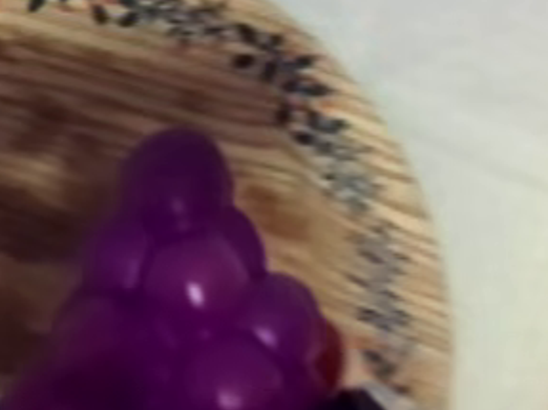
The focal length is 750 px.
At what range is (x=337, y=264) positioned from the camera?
246 millimetres

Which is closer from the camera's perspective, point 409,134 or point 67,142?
point 67,142

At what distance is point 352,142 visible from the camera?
24.9cm

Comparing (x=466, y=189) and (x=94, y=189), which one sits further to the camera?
(x=466, y=189)

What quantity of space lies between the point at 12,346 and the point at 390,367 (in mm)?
126

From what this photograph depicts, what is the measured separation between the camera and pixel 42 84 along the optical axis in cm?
23.7

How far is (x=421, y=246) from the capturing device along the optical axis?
0.819 feet

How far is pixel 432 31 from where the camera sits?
27.3 cm

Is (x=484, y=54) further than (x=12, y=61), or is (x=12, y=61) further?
(x=484, y=54)

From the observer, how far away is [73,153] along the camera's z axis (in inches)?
9.42

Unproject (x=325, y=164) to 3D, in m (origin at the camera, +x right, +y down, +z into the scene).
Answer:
(0.017, -0.013, 0.248)

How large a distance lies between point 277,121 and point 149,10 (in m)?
0.057

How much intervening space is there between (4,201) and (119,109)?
4.9 centimetres

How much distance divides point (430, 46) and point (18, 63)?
14.9cm

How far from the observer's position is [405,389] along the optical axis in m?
0.245

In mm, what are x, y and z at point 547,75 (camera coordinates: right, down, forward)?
(110, -53, 282)

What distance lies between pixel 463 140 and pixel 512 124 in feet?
0.077

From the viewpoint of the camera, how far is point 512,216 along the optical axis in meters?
0.272

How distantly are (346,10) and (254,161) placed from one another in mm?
69

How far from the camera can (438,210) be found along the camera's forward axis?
10.47 inches

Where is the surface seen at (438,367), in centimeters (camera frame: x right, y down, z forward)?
(5.7, 5.5, 24.7)
